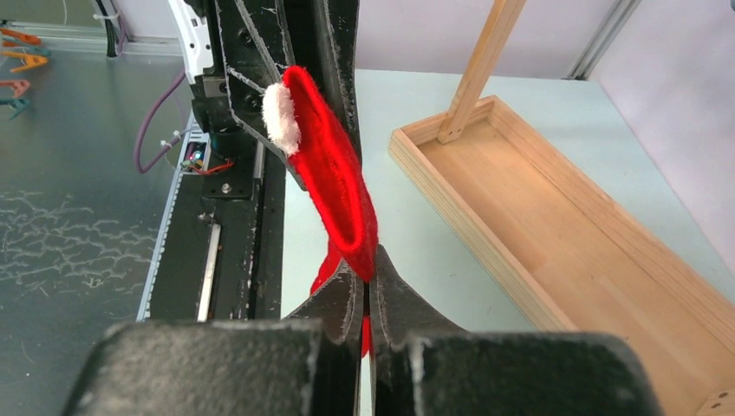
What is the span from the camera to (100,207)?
1.706 ft

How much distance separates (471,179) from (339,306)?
58.1cm

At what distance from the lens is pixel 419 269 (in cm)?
52.9

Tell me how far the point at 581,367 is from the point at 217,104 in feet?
1.713

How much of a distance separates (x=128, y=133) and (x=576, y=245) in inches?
29.12

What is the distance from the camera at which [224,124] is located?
0.514 meters

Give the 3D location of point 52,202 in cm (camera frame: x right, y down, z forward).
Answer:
(-44.4, -0.8, 51.6)

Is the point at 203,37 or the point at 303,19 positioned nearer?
the point at 303,19

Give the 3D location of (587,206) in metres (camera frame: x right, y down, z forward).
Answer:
(0.355, -0.002, 0.609)

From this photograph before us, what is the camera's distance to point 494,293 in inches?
20.57

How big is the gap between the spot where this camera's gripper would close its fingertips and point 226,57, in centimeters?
11.1

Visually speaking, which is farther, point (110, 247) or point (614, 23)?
point (614, 23)

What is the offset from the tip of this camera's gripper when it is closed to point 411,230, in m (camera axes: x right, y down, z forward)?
(0.063, 0.017, 0.415)

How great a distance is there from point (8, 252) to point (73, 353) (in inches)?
6.85

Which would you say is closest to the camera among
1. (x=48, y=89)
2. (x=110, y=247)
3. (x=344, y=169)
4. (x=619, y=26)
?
(x=344, y=169)

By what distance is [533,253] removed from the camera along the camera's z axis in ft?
1.841

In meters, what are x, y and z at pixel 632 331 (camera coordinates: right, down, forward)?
(0.359, 0.169, 0.507)

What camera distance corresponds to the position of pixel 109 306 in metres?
0.445

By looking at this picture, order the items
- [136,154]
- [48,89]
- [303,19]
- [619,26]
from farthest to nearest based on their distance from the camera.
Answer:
[619,26], [48,89], [136,154], [303,19]

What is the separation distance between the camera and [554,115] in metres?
0.772

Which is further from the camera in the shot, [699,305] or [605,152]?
[605,152]

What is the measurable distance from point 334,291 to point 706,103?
812 millimetres

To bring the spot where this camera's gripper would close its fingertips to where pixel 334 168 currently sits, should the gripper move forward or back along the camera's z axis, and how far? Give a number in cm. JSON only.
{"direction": "back", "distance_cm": 4.6}

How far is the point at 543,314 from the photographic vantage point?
1.548 ft

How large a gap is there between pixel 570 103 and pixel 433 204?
45.2cm

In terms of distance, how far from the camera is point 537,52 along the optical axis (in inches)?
34.12

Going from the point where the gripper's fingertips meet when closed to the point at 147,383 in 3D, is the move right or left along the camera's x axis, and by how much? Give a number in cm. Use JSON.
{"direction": "left", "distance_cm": 1.7}
